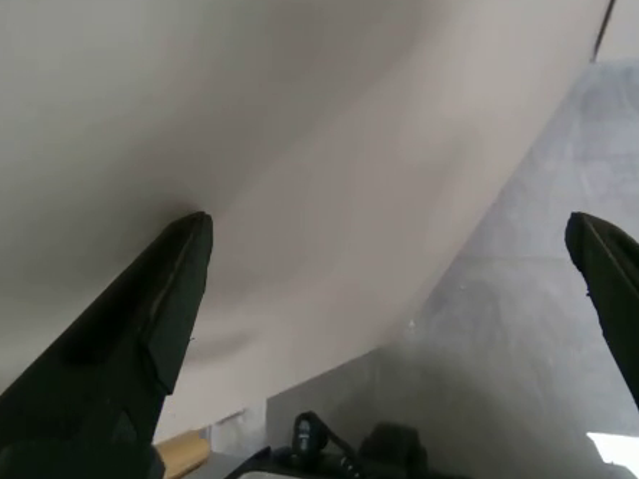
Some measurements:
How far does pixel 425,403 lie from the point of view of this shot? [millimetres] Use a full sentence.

The scene depth at pixel 425,403 is 671 millimeters.

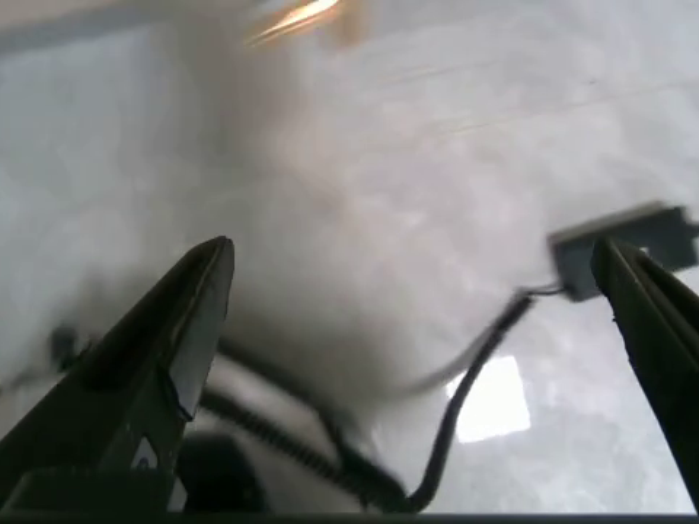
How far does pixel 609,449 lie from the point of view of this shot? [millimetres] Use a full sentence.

The scene depth at pixel 609,449 is 710 millimeters.

